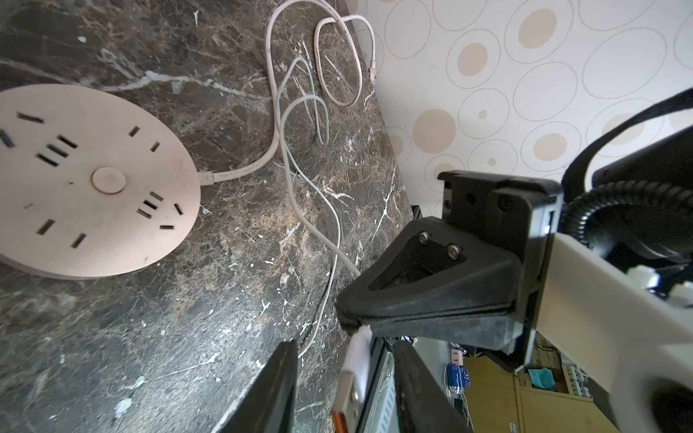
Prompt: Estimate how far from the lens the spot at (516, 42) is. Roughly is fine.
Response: Around 49 cm.

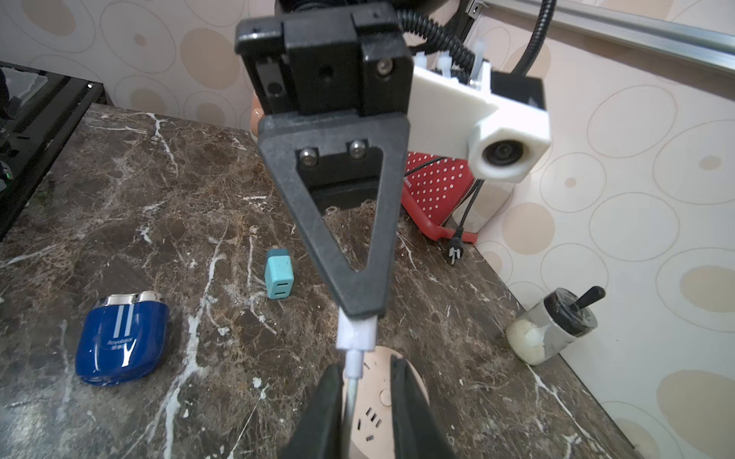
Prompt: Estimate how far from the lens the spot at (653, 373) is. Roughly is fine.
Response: Around 39 cm.

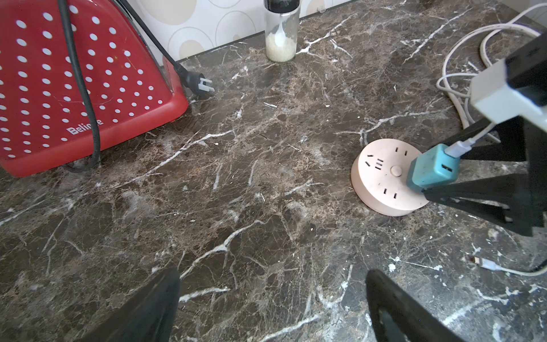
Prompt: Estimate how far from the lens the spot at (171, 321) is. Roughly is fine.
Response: Around 9 cm.

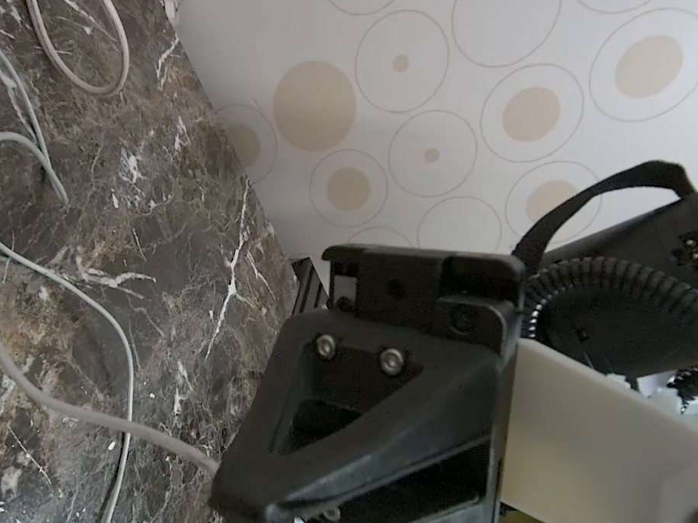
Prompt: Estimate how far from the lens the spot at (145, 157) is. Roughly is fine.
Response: Around 45 cm.

